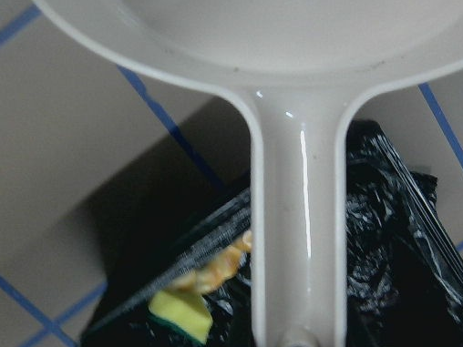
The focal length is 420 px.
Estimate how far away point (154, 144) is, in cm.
41.8
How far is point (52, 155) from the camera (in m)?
0.404
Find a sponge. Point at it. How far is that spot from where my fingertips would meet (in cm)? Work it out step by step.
Where the fingertips would meet: pixel (295, 333), depth ≈ 16.0 cm
Sponge: pixel (180, 310), depth ≈ 42.9 cm
Forward = object depth - fingertip depth = 42.9 - 16.0 = 26.9 cm
Right of the fingertips ≈ -9.6 cm
Down from the fingertips ≈ 7.3 cm
Straight-line distance = sqrt(forward^2 + right^2 + down^2) = sqrt(26.9^2 + (-9.6)^2 + 7.3^2) = 29.5 cm
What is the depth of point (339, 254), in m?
0.136
